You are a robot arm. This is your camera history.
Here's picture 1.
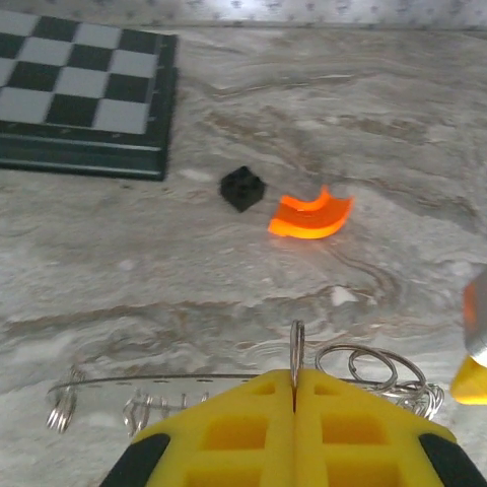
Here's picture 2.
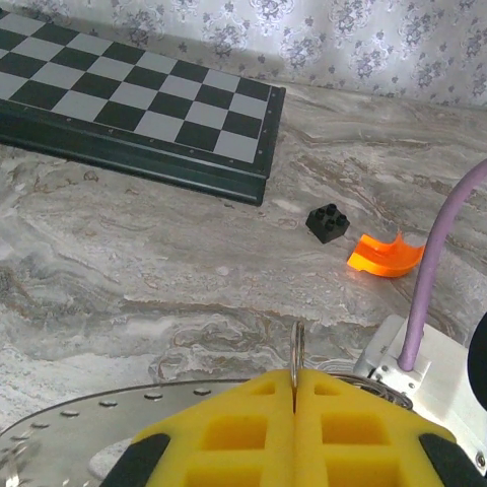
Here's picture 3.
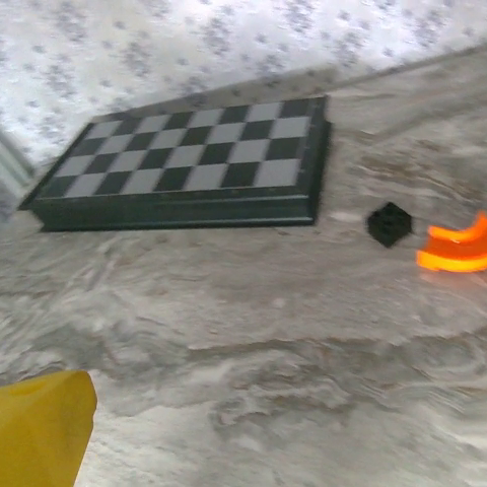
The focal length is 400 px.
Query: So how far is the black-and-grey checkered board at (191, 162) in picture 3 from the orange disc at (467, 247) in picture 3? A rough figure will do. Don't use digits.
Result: thirty centimetres
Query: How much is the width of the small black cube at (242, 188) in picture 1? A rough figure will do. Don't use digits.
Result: four centimetres
